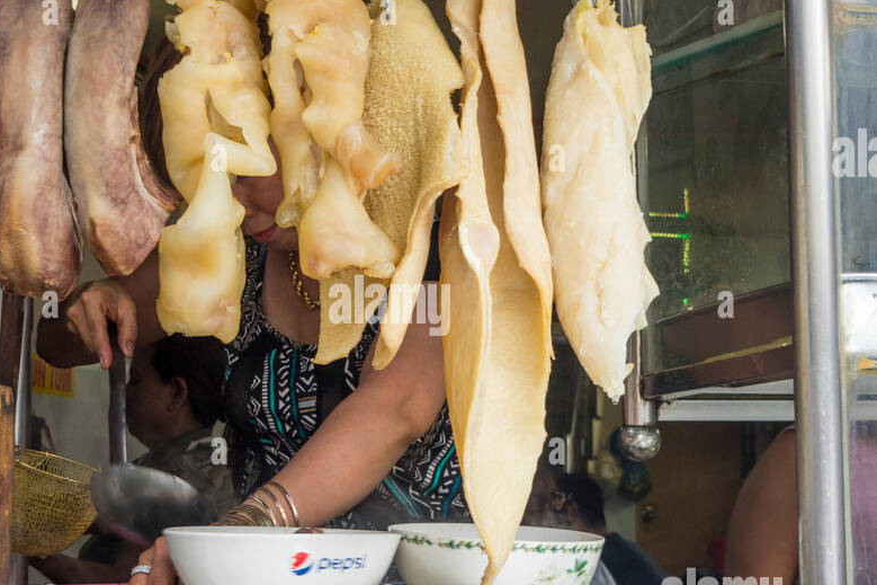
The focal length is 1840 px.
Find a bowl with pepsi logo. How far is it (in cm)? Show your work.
Pixel: (279, 566)
Edges: (173, 563), (386, 568)
Size in the image = sqrt((386 - 173)^2 + (568 - 563)^2) = 213 px
Real size ≈ 16.3 cm
Depth = focal length * real size / size in the image = 1840 * 16.3 / 213 = 140.8 cm
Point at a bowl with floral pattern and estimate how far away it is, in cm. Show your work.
Pixel: (519, 576)
Edges: (396, 563), (594, 570)
Size in the image = sqrt((594 - 396)^2 + (570 - 563)^2) = 198 px
Real size ≈ 16.0 cm
Depth = focal length * real size / size in the image = 1840 * 16.0 / 198 = 148.7 cm
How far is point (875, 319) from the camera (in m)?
1.427
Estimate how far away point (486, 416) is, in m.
1.405
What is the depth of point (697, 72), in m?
1.680
